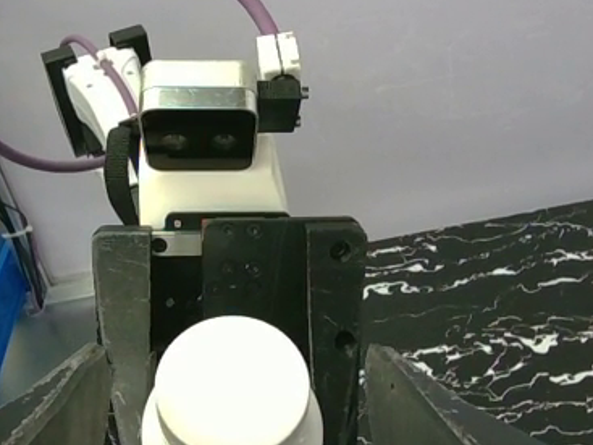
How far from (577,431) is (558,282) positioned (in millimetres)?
190

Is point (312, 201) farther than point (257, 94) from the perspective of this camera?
Yes

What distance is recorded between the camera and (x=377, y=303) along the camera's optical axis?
2.501ft

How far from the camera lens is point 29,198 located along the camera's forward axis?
76.0 cm

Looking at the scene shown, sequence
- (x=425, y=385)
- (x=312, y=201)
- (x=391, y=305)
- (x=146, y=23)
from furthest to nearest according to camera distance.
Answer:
1. (x=312, y=201)
2. (x=391, y=305)
3. (x=146, y=23)
4. (x=425, y=385)

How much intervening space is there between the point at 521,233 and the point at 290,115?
651 mm

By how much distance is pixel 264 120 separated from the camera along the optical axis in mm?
240

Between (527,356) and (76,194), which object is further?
(76,194)

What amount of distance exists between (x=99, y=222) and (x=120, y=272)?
619 mm

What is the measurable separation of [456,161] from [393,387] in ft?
2.536

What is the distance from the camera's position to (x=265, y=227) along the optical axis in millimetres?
231

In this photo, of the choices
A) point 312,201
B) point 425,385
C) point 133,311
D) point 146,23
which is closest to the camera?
point 425,385

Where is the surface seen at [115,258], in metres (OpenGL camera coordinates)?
(-0.063, -0.012, -0.216)

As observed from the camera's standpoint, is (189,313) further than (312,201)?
No

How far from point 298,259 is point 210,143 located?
0.173 ft

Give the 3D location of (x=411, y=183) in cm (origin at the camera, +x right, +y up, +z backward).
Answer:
(15.3, 5.3, -86.9)

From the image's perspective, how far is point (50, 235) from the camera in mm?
799

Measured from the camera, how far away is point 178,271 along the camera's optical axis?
234mm

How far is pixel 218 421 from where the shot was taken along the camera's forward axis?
14.9 cm

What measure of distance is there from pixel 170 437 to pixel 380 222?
762mm

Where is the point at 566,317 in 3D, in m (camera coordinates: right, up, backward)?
(0.292, -0.103, -0.716)

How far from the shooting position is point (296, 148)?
2.636 ft

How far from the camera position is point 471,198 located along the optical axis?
35.50 inches
